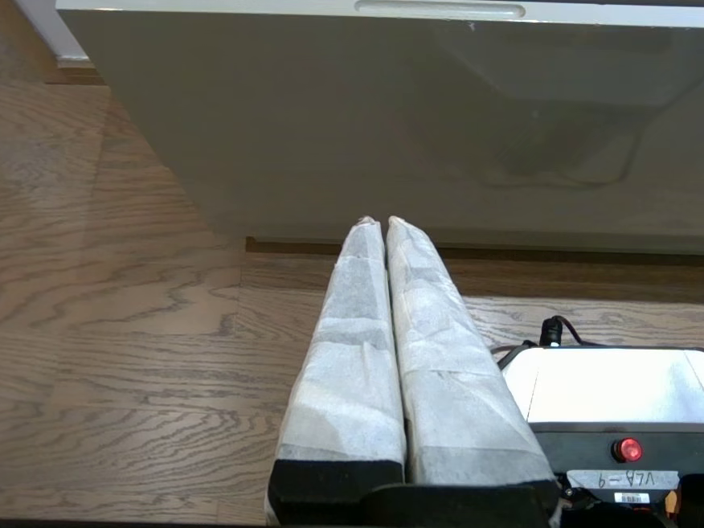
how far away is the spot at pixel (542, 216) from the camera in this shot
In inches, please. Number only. 29.1
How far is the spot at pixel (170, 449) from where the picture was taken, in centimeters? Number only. 84.4
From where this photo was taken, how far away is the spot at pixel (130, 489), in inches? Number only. 32.6
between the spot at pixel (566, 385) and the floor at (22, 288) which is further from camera floor at (22, 288)
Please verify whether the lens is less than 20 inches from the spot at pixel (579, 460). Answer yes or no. No.
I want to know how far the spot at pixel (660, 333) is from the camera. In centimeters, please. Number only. 91.1
